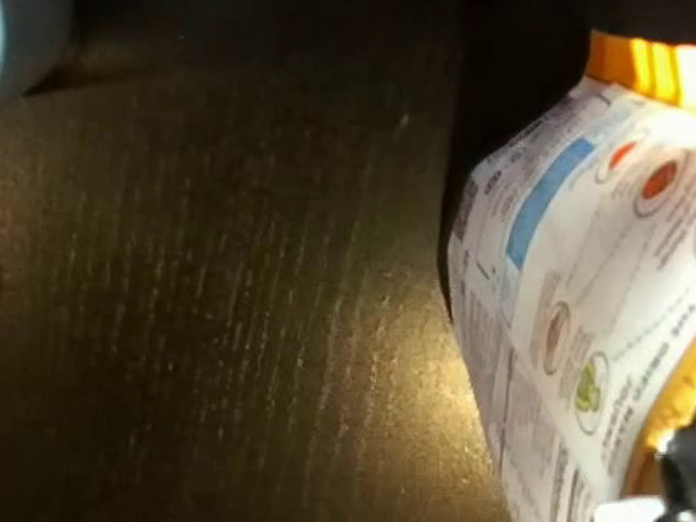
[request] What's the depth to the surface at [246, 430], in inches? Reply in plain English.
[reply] In camera coordinates, the surface at [246, 430] has a depth of 14.2 inches.
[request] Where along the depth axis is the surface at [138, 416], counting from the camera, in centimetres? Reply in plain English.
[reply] The surface at [138, 416] is at a depth of 36.2 centimetres.
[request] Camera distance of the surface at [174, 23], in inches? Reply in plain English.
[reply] In this image, the depth of the surface at [174, 23] is roughly 12.8 inches.
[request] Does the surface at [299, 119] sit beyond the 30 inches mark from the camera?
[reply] No
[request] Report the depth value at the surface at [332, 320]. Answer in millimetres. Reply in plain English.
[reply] Looking through the camera, the surface at [332, 320] is about 347 millimetres away.
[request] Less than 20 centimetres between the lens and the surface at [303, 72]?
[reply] No
